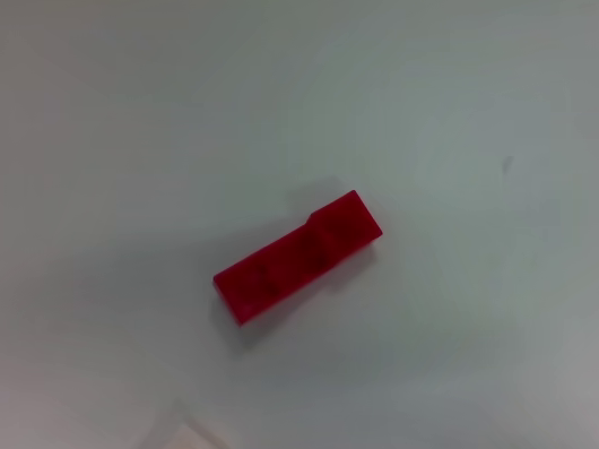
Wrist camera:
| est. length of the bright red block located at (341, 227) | 5 cm |
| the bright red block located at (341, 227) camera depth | 20 cm |
